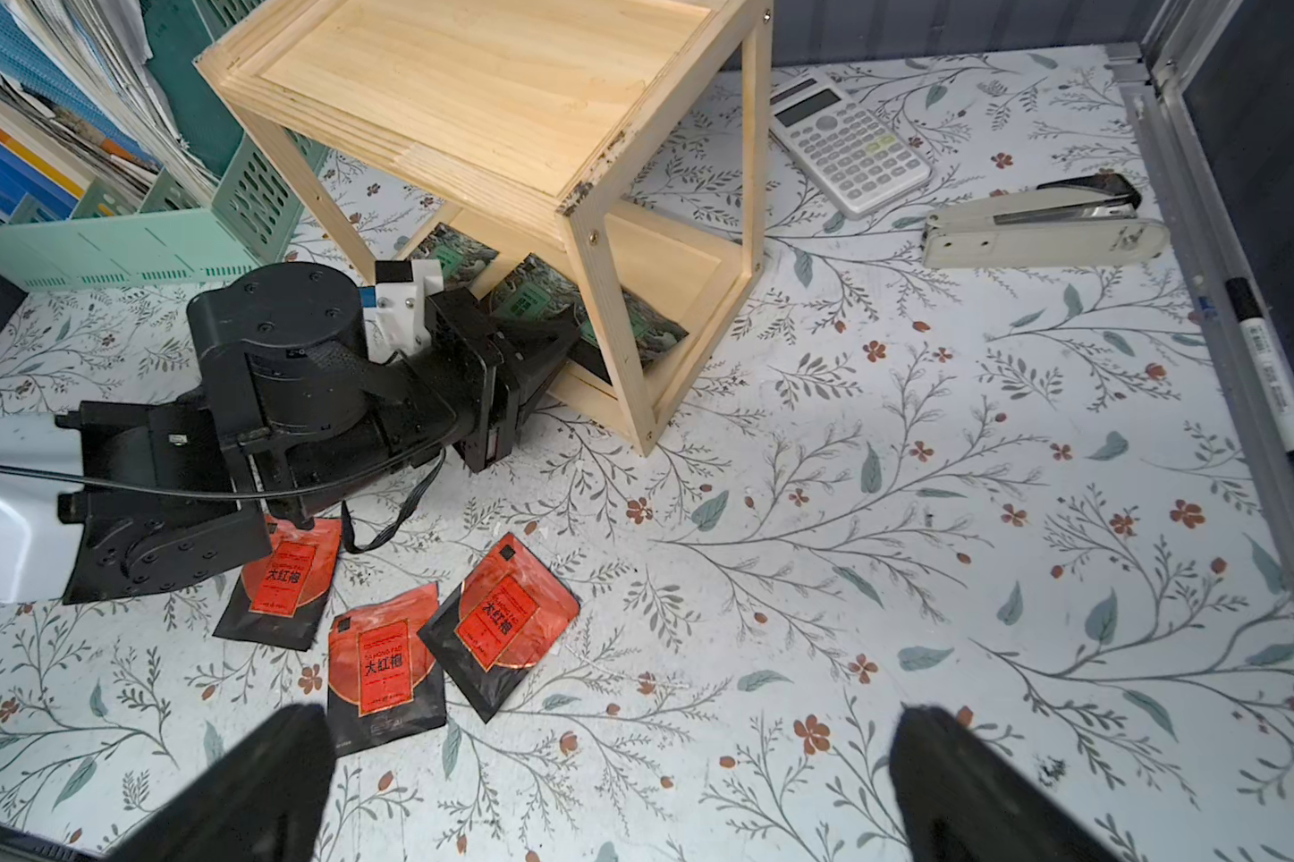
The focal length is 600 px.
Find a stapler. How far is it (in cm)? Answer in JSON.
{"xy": [1063, 223], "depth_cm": 44.3}
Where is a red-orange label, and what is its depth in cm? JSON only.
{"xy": [509, 608], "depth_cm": 40.6}
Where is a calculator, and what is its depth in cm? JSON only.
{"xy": [854, 156], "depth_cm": 52.7}
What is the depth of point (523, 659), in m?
0.388
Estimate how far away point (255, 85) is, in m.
0.373
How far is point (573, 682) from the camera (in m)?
0.381
